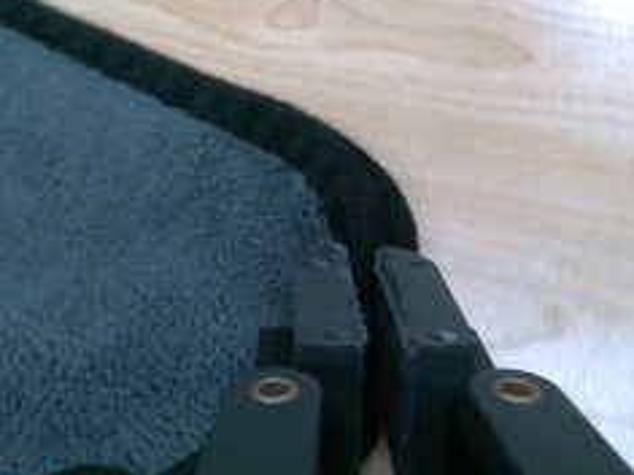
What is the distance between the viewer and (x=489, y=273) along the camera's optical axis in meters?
0.12

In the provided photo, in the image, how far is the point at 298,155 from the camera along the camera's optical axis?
0.376 ft

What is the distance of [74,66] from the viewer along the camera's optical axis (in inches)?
5.93

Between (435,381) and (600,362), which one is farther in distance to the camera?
(600,362)

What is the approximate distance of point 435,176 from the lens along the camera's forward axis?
4.98 inches

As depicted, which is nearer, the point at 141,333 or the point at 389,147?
the point at 141,333

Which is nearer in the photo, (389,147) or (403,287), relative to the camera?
(403,287)

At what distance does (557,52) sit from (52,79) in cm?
12.2

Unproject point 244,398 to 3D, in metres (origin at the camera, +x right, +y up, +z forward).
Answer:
(-0.008, -0.019, 0.068)

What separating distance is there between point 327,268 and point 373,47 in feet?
0.24

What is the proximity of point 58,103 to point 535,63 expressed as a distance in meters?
0.11

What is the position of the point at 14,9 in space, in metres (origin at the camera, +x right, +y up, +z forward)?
(-0.085, 0.064, 0.165)

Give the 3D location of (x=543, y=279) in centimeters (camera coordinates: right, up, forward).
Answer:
(4.4, -0.8, 11.4)

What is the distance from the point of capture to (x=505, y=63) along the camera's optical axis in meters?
0.14

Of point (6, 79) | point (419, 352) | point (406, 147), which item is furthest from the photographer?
point (6, 79)

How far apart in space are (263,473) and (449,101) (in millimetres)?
100

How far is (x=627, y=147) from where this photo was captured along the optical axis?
4.80 inches

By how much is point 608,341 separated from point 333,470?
6.0 cm

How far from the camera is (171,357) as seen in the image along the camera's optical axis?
97mm

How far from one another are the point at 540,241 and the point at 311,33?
7.6 cm

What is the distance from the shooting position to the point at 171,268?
0.11 m

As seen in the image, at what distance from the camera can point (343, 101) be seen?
138 millimetres

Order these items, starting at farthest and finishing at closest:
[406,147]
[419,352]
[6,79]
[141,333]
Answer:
[6,79] > [406,147] > [141,333] > [419,352]
